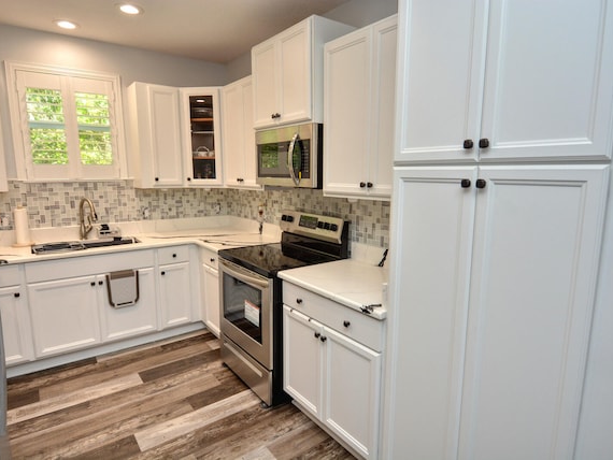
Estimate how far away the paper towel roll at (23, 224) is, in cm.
299.2
